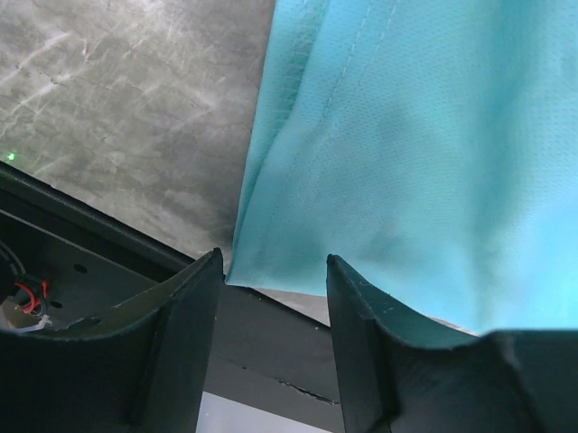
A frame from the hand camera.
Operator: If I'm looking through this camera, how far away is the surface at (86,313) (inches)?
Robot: About 7.5 inches.
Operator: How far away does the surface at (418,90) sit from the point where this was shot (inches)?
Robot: About 4.3 inches.
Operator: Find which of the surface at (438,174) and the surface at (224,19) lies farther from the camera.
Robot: The surface at (438,174).
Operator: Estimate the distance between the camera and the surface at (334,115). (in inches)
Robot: About 4.6 inches.
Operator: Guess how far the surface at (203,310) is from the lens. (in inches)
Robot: About 4.7 inches.
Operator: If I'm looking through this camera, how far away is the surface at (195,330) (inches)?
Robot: About 4.3 inches.
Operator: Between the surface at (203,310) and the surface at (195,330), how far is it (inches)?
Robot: About 0.4 inches.
